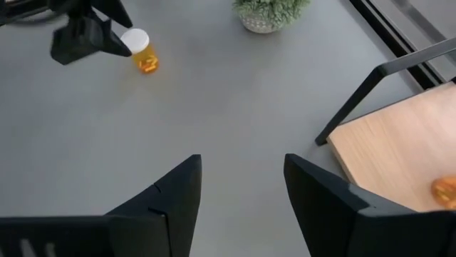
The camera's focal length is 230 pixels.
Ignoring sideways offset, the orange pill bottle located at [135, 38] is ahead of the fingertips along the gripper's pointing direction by 29.4cm.
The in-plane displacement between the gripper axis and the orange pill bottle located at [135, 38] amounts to 15.2cm to the left and 5.8cm up.
